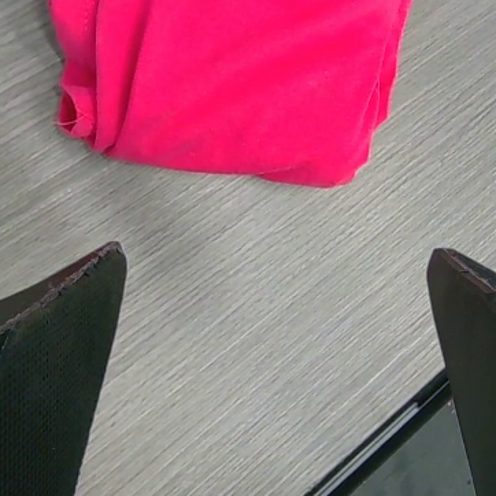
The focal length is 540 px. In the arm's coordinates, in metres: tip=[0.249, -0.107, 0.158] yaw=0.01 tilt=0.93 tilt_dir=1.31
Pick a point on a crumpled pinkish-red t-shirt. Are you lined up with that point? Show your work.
Crumpled pinkish-red t-shirt: pixel (251, 10)
Going straight down, the gripper lands at: (190, 224)
Gap right in the picture ≈ 0.019 m
Gap up in the picture ≈ 0.102 m
Picture right, in the arm's axes = (cos(yaw), sin(yaw)) = (cos(0.01), sin(0.01)) = (1.000, 0.010)
Picture up, in the arm's axes = (-sin(yaw), cos(yaw)) = (-0.010, 1.000)
Move = gap right × picture right + gap up × picture up = 0.019 × (1.000, 0.010) + 0.102 × (-0.010, 1.000) = (0.018, 0.102) m
Target = tip + move = (0.249, -0.107) + (0.018, 0.102) = (0.267, -0.005) m
Length of the move = √(0.018² + 0.102²) = 0.104 m
Lined up (within 0.02 m)? 0.104 ≥ 0.02, so no
